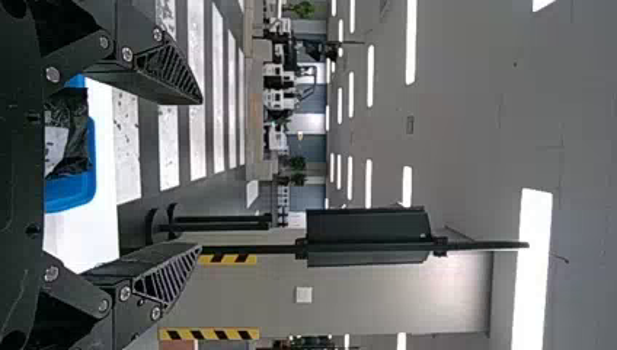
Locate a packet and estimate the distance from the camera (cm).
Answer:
(72, 134), 41.5 cm

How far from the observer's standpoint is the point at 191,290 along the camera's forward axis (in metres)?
2.335

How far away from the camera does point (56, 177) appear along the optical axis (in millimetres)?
413

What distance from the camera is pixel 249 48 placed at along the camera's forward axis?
638.5cm

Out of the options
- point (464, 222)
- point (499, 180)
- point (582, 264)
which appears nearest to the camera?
point (582, 264)

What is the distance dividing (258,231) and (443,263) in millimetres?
1473

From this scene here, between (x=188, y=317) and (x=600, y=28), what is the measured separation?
3086 millimetres

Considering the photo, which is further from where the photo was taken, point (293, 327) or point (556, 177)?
point (293, 327)

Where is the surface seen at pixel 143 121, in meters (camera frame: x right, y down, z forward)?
(-1.164, -0.362, 2.201)

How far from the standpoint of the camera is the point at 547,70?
1.908 metres

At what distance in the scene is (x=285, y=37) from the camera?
7.928 meters

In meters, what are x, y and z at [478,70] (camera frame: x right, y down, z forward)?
(1.421, -0.863, 2.632)

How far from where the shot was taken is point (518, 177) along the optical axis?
84.93 inches

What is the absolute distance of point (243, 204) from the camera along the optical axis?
590.3cm

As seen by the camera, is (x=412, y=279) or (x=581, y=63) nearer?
(x=581, y=63)

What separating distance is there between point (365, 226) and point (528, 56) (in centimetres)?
159.1

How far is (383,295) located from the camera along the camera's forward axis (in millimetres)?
2401

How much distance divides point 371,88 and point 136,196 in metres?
4.974
